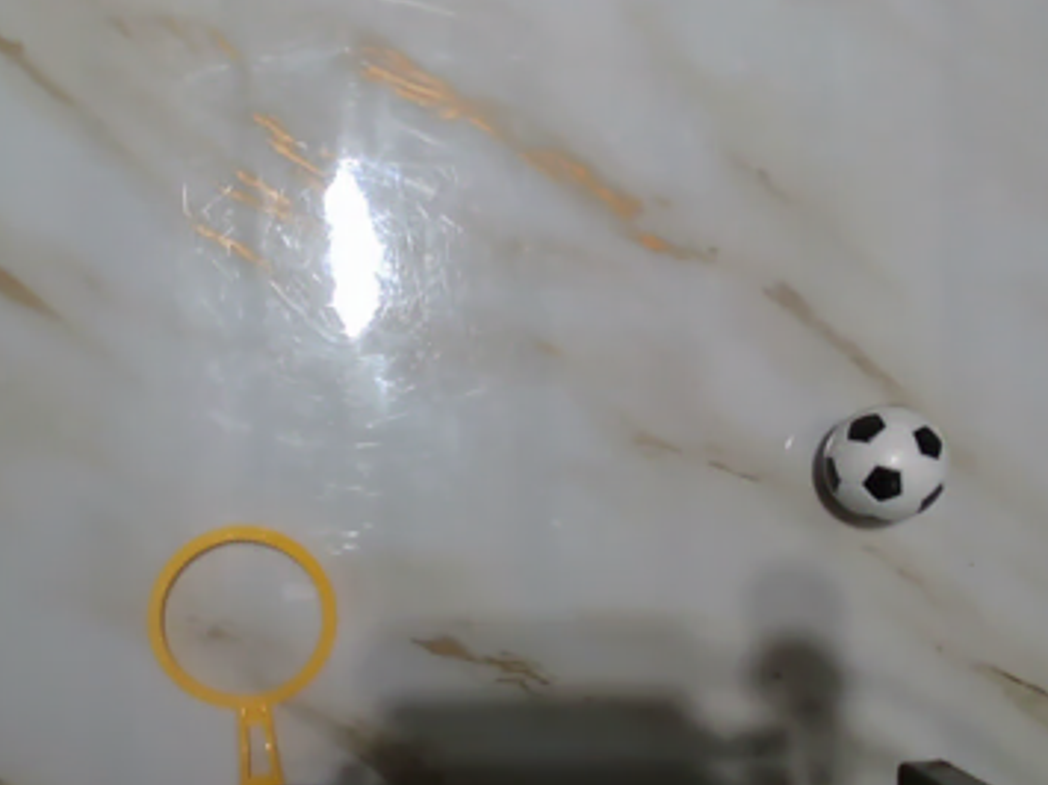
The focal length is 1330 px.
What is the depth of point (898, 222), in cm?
42.5
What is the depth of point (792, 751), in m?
0.429
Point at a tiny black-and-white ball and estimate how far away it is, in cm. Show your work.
Pixel: (884, 452)
Edge pixels: (885, 408), (885, 520)
Size in the image = 520 - 408 = 112 px
Real size ~ 3.4 cm
Depth = focal length * real size / size in the image = 1330 * 3.4 / 112 = 40.4 cm
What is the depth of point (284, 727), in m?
0.429
